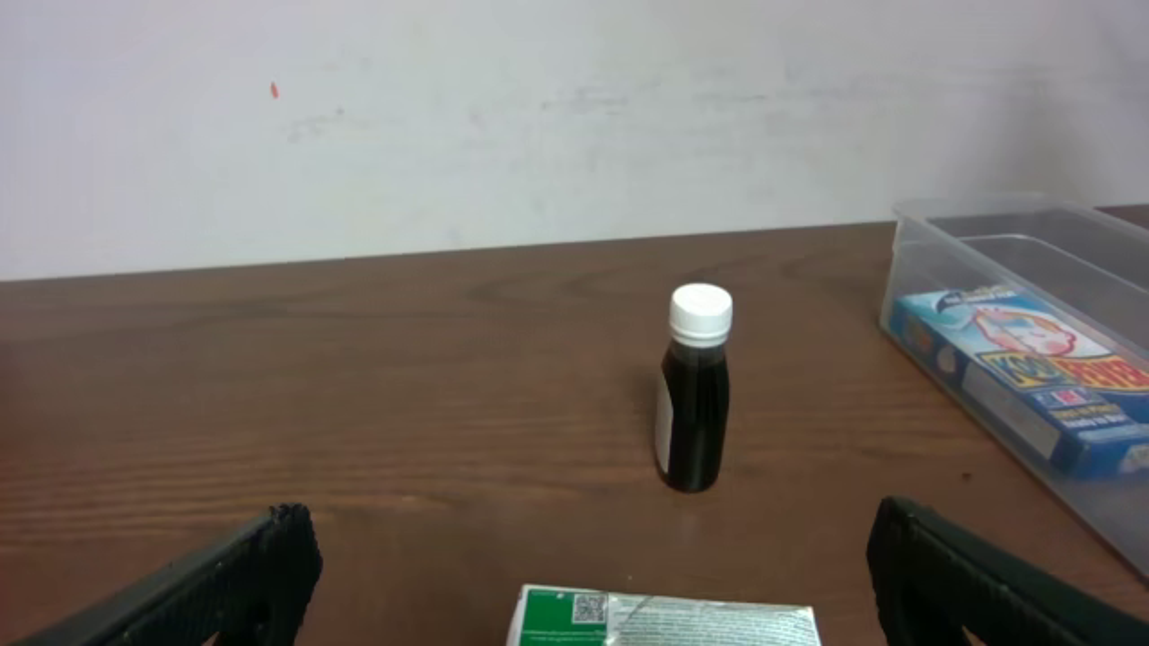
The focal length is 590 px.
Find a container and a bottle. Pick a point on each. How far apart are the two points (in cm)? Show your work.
Container: at (1074, 275), depth ≈ 39.9 cm
Bottle: at (695, 377), depth ≈ 28.8 cm
Offset across the image ≈ 29.1 cm
Depth offset = 39.9 − 28.8 = 11.1 cm
Straight-line distance = √(offset across the image² + depth offset²) = √(29.1² + 11.1²) = 31.1 cm
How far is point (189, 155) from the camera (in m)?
0.534
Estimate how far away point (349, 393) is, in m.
0.405
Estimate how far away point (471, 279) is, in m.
0.550
